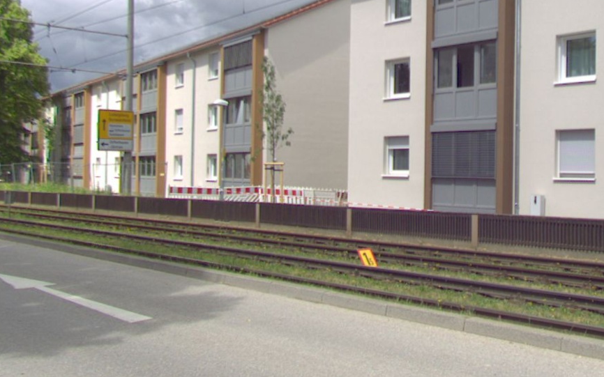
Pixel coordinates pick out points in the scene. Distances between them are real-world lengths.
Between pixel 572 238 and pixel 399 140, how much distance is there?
1199 centimetres

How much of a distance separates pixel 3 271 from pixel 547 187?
536 inches

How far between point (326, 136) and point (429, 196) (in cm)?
1265

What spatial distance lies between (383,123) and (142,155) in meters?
24.9

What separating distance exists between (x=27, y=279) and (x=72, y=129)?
169 feet

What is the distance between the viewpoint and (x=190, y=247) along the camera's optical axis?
15.1 metres

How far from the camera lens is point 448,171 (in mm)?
21280

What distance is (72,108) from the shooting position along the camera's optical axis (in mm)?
59802

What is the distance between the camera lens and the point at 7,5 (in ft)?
201

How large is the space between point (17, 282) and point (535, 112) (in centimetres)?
1411

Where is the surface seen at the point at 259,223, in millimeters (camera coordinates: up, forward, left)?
(-960, 20285, 1135)

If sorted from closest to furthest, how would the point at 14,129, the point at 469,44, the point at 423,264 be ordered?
the point at 423,264
the point at 469,44
the point at 14,129

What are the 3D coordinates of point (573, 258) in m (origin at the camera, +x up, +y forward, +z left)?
(-1.26, 12.17, -4.96)

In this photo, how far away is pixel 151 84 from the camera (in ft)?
144

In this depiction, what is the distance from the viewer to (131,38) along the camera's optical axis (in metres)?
32.2

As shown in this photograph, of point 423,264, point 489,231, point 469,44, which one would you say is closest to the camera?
point 423,264

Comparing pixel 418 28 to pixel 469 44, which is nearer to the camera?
pixel 469 44

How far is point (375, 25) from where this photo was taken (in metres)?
24.5

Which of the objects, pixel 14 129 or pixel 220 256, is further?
pixel 14 129

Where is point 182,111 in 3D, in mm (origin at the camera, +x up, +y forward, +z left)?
(4237, 40815, 6559)

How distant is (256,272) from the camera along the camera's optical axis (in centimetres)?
1149

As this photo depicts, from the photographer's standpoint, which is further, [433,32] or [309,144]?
[309,144]

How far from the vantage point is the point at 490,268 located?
35.2ft
